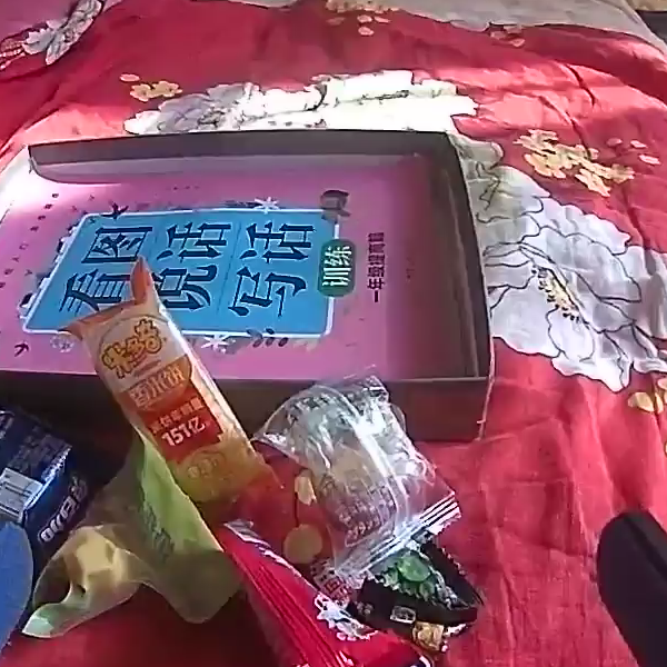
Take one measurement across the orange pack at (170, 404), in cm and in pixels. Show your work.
Actual size ≈ 8.6 cm
Endpoints: (111, 306), (227, 499)
Size in pixels = √((227 - 111)² + (499 - 306)²) = 225 px
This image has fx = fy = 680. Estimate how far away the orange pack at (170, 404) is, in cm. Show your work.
Distance = focal length · actual size / size in pixels = 680 · 8.6 / 225 = 26.0 cm
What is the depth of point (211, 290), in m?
0.37
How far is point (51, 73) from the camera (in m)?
0.63
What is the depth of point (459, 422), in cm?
28.6
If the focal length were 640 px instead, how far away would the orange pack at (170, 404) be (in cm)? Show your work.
Distance = focal length · actual size / size in pixels = 640 · 8.6 / 225 = 24.5 cm
